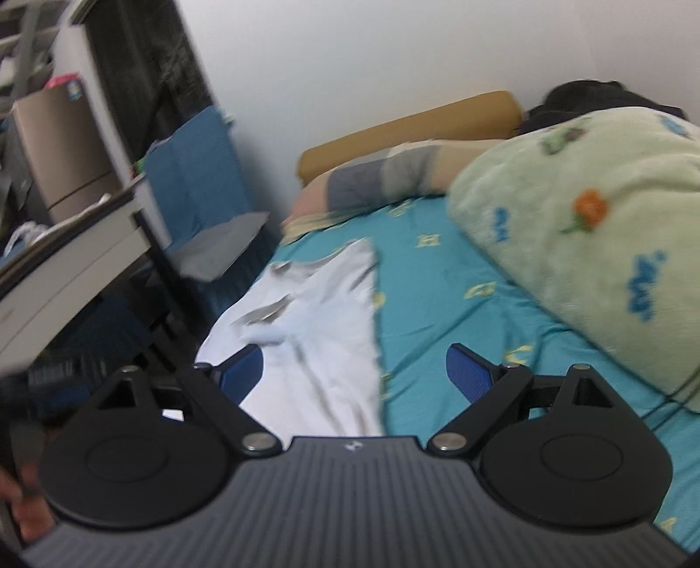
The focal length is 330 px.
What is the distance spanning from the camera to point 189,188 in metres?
1.292

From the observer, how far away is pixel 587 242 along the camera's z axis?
0.873 feet

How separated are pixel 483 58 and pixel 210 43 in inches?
44.68

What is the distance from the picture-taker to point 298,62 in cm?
104.7

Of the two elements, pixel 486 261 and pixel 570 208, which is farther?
pixel 486 261

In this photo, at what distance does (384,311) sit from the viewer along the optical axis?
0.477m

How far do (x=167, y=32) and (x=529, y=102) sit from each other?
1.735m

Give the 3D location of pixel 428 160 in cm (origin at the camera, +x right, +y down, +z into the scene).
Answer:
(18.0, -28.3, 75.5)

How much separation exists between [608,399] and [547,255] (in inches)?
12.23

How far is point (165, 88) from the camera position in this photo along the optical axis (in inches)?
51.04

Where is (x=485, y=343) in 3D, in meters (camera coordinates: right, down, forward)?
(0.156, 0.082, 0.360)

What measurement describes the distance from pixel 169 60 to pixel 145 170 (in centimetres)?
61.4

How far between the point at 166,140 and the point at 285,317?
1.310m

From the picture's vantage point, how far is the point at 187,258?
100.4 cm

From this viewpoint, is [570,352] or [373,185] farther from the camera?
[373,185]

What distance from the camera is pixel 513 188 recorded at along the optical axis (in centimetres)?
37.5

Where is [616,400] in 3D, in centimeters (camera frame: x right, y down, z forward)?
(7.0, 3.4, 6.1)

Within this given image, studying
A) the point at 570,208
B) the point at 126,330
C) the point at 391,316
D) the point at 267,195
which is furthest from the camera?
the point at 267,195

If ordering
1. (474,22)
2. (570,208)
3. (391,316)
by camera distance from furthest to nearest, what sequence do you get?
(474,22)
(391,316)
(570,208)

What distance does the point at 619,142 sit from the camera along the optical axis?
23.6 cm

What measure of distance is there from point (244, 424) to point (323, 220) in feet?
2.653

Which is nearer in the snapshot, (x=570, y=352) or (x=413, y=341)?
(x=570, y=352)

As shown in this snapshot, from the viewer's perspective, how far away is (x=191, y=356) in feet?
4.339
